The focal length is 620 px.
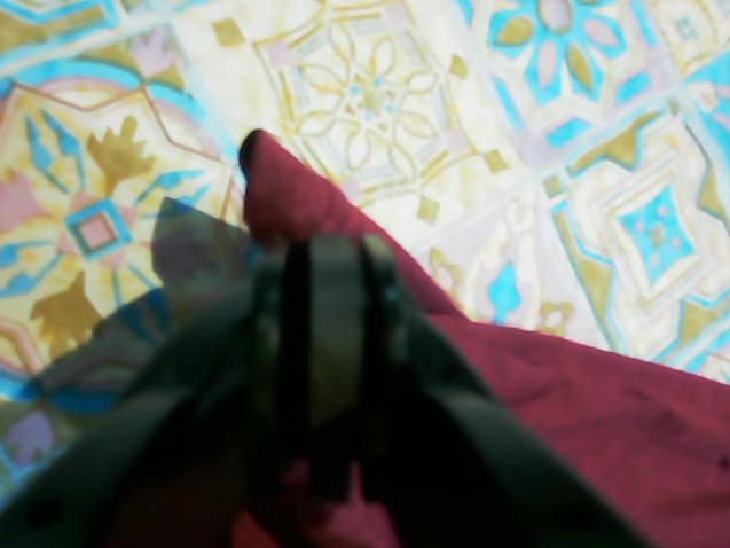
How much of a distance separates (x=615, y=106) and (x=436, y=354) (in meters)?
0.182

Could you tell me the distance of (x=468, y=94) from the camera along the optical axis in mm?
211

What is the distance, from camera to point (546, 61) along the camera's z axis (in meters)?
0.228

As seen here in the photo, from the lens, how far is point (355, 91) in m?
0.194

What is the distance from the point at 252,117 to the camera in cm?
17.9

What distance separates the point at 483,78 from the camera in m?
0.215

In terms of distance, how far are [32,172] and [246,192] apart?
54 mm

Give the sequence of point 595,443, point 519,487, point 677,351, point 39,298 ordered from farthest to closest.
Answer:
1. point 677,351
2. point 595,443
3. point 39,298
4. point 519,487

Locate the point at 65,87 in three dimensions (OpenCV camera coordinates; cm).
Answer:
(-7.7, -4.8, 15.9)

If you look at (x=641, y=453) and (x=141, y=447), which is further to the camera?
(x=641, y=453)

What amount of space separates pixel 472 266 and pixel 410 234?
0.94 inches

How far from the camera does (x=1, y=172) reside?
149mm

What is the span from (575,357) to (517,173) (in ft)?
0.208

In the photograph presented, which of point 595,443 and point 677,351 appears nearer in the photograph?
point 595,443

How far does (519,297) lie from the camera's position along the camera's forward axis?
206mm

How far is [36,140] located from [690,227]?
0.224 meters

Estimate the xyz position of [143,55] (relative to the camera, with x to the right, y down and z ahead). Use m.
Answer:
(-0.060, -0.059, 0.169)

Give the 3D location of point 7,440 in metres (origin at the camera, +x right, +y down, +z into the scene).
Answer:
(-0.085, 0.039, 0.139)

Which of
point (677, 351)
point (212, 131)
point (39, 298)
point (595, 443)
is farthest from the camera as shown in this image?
point (677, 351)

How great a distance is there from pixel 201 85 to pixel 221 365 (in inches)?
4.40

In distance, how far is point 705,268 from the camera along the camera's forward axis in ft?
0.802

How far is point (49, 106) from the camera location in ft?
0.513

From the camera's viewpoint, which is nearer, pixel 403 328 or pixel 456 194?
pixel 403 328
